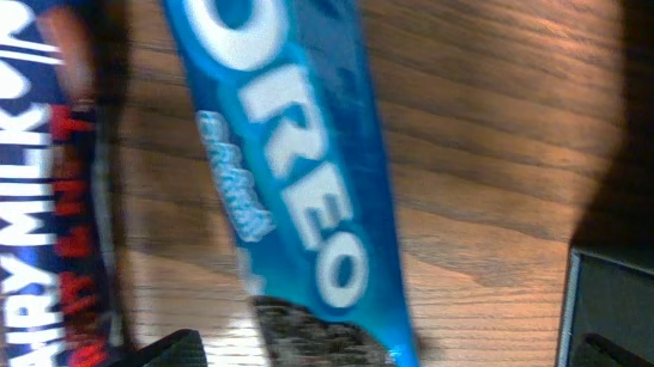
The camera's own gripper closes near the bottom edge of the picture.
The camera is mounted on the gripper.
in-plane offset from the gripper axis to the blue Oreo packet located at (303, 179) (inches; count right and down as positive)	(-0.7, -1.6)
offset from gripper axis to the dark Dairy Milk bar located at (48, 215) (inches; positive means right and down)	(-3.0, -1.3)
